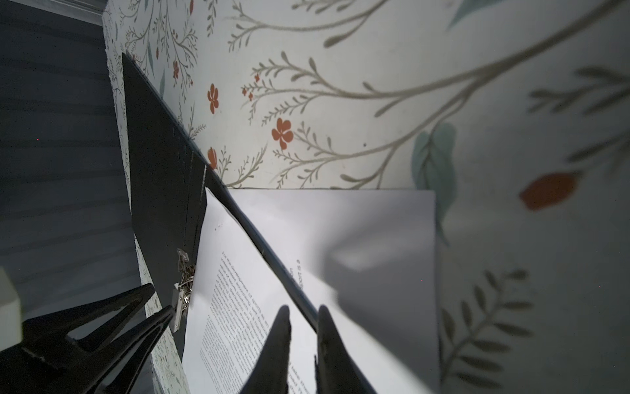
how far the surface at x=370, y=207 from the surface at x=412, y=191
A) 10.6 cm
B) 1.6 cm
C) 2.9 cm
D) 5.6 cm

B)

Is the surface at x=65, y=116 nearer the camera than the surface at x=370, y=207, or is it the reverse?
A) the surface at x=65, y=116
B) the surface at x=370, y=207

B)

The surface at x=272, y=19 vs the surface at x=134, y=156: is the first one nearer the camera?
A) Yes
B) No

A)

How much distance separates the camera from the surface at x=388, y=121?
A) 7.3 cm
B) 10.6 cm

A)

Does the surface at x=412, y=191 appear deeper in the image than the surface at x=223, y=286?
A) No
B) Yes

A)

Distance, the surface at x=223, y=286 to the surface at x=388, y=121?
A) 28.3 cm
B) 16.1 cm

B)

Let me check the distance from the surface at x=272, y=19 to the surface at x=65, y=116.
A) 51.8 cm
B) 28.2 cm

A)

